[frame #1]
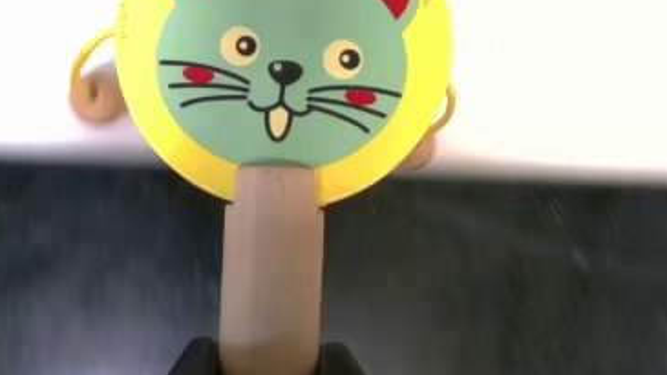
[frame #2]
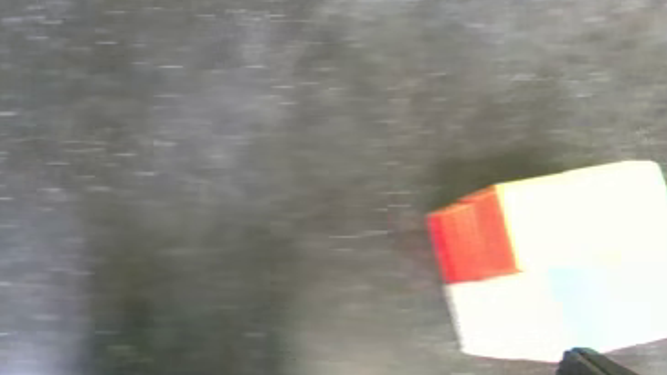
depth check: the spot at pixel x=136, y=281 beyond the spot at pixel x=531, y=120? no
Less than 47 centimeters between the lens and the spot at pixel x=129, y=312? yes
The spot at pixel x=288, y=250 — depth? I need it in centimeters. 21.0
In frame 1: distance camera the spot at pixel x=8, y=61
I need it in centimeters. 14.7
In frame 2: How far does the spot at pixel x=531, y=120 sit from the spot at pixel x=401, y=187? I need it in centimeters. 6.2
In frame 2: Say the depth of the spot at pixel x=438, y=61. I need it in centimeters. 23.9
